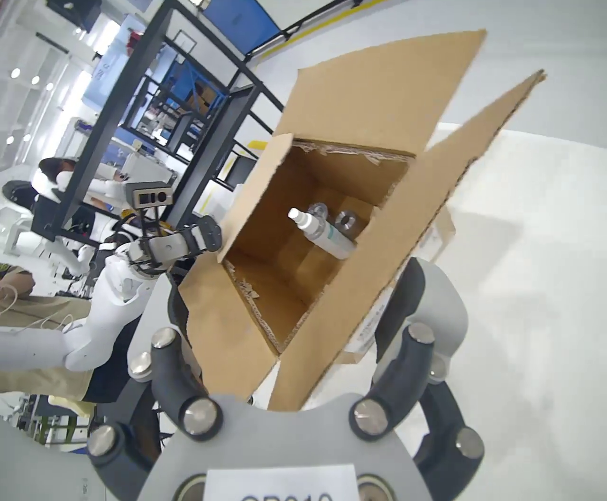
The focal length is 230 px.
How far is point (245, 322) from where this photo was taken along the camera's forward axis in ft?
0.93

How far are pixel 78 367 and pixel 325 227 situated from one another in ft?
2.24

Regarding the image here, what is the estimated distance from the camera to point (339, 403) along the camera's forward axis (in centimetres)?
6.4

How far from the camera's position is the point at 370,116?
0.827ft

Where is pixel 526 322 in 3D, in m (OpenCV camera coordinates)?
(0.243, 0.070, 0.221)

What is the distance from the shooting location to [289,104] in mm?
407

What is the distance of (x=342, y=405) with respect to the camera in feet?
0.21

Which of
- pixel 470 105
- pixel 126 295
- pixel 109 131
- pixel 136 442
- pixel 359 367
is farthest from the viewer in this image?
pixel 470 105

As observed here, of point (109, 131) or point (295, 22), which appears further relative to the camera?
point (295, 22)

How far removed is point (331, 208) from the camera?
0.48 m

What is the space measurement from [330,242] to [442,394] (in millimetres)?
300

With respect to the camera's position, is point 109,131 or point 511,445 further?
point 109,131

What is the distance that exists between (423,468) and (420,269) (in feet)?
0.20

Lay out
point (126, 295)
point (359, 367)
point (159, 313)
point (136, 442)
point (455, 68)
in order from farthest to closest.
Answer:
point (126, 295) > point (359, 367) > point (455, 68) > point (159, 313) > point (136, 442)

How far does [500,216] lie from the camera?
0.27 meters

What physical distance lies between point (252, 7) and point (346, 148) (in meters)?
3.98

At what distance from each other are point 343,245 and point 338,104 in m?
0.21

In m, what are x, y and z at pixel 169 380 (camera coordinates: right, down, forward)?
(-0.036, 0.037, 0.067)

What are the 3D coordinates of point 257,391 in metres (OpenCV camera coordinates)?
(-0.069, 0.266, 0.448)

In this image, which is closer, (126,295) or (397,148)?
(397,148)

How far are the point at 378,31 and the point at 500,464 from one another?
2.62 metres

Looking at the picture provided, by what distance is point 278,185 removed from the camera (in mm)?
473

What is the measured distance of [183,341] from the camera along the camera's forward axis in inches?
3.20
